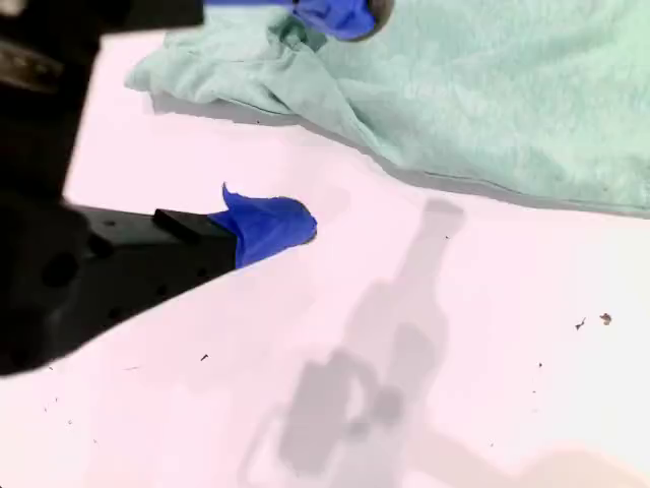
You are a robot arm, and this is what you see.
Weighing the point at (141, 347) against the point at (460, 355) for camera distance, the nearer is the point at (460, 355).
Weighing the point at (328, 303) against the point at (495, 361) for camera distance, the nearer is the point at (495, 361).
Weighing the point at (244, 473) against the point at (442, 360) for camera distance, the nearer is the point at (442, 360).
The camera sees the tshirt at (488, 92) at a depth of 0.13 meters.
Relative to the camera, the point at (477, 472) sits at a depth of 0.12 meters.
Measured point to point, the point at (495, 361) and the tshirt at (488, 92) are 0.09 meters apart.
